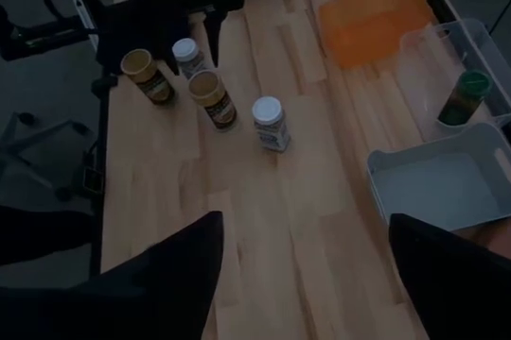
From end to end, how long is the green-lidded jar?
9.5 cm.

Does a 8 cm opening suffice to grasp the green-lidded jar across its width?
yes

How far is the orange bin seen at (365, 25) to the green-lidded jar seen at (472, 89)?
Looks like 30.3 cm.

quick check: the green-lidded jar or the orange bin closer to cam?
It's the green-lidded jar.

